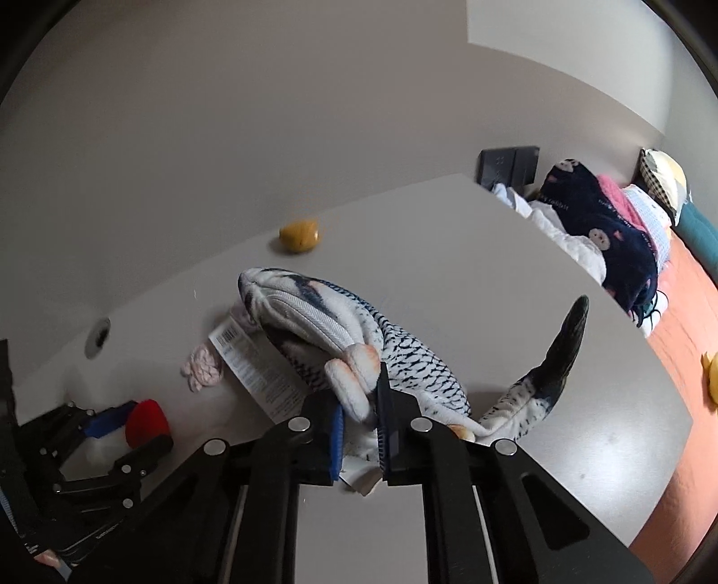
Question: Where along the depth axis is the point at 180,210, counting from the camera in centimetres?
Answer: approx. 24.4 cm

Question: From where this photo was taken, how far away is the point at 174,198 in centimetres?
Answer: approx. 23.1 cm

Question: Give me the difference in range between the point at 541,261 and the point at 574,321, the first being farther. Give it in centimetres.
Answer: approx. 16.3 cm

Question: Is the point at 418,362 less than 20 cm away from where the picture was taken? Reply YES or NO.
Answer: YES

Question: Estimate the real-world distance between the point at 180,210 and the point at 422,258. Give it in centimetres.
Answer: approx. 26.9 cm

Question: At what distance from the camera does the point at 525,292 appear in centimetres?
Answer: approx. 23.2 cm

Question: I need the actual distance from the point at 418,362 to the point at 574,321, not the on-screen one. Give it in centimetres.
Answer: approx. 7.8 cm

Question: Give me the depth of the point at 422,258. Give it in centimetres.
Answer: approx. 26.9 cm

